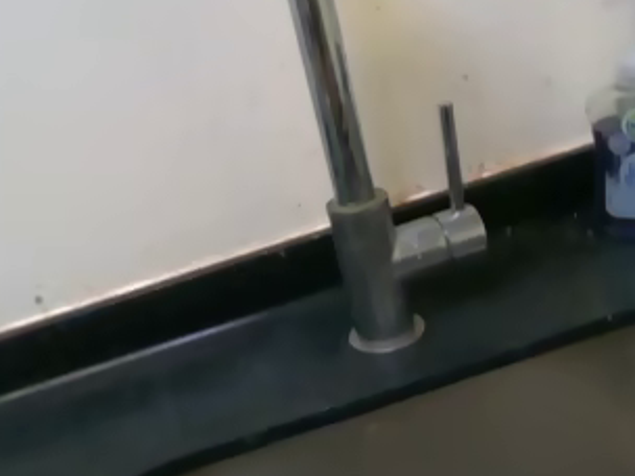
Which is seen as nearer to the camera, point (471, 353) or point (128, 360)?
point (471, 353)

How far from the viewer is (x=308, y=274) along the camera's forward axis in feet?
1.583

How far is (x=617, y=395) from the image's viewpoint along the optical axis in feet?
1.283

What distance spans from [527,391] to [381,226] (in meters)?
0.121

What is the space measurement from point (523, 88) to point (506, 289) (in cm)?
14.9

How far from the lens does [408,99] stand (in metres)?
0.477

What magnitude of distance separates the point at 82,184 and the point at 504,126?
294 millimetres

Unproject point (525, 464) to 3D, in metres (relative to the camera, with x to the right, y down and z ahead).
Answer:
(0.118, 0.130, 0.391)

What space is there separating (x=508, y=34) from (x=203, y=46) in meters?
0.204

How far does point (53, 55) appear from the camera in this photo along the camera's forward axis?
423 mm

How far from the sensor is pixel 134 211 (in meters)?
0.462

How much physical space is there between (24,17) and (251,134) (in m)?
0.158

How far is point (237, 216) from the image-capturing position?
477 mm

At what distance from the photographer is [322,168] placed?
0.478 m

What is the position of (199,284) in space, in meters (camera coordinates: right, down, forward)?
(-0.083, 0.033, 0.472)

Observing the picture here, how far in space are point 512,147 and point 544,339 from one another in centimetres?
17.2

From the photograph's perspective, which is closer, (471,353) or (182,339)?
(471,353)

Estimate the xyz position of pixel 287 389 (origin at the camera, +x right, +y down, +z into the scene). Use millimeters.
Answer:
(-18, 88, 391)

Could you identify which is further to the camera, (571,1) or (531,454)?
(571,1)

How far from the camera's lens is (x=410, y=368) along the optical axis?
0.381 metres

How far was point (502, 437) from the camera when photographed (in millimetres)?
383
